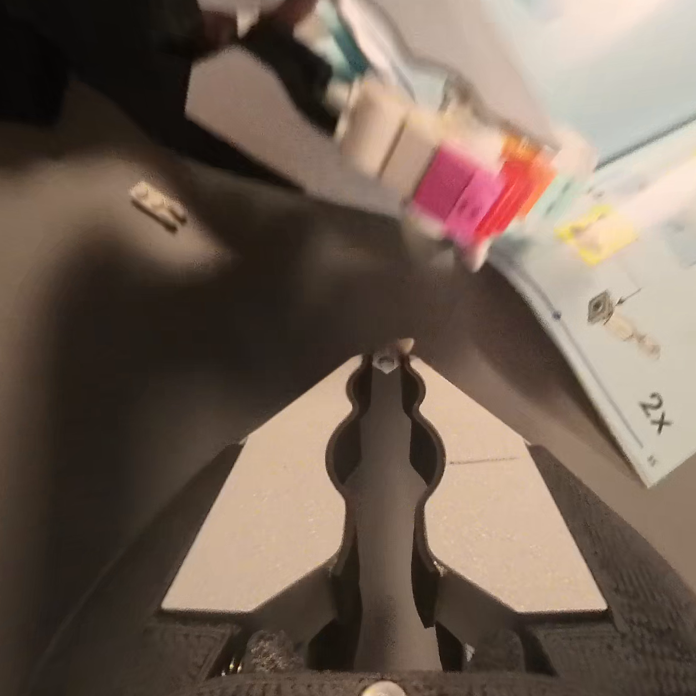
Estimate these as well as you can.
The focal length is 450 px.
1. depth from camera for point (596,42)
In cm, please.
approx. 20.8 centimeters
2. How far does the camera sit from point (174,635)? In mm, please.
approx. 60 millimeters
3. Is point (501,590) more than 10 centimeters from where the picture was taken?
nope
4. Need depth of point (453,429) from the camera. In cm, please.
approx. 9.7 centimeters
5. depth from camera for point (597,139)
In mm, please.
approx. 205 millimeters
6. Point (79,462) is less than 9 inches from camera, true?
yep
